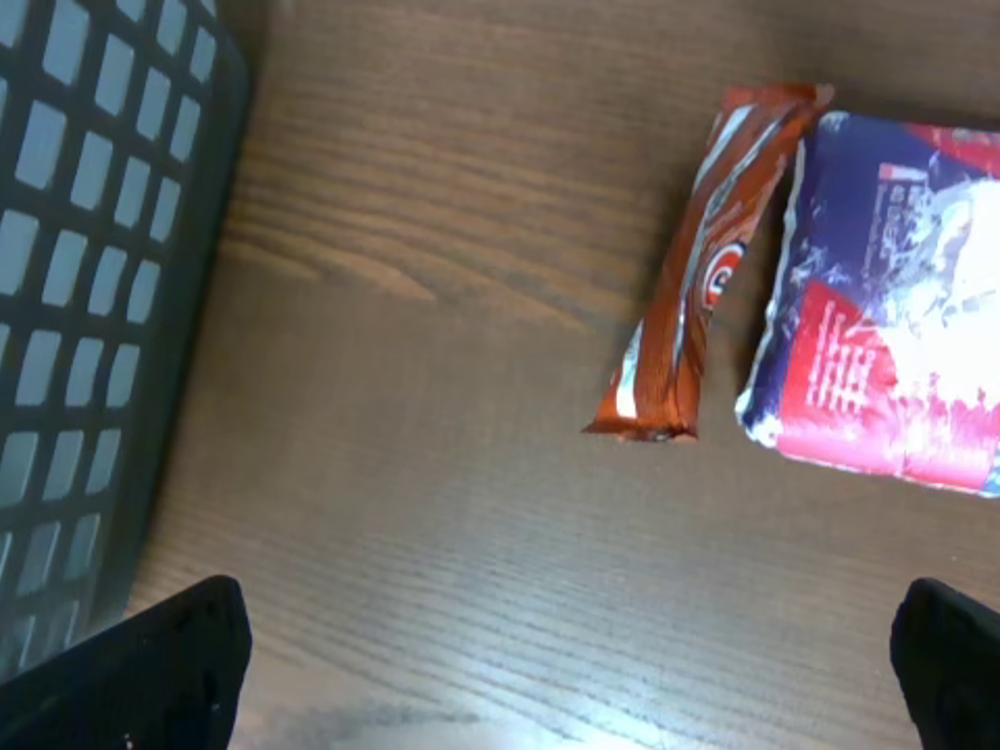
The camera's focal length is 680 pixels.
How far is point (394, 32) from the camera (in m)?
0.345
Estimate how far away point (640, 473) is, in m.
0.309
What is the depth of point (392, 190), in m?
0.337
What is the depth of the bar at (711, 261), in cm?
30.2
